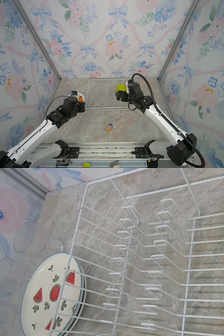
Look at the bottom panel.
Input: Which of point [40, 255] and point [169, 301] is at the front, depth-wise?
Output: point [169, 301]
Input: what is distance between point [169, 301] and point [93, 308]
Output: 7.5 inches
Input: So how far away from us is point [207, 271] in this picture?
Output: 13.8 inches
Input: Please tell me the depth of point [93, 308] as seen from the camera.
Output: 19.5 inches
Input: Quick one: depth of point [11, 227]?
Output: 32.1 inches
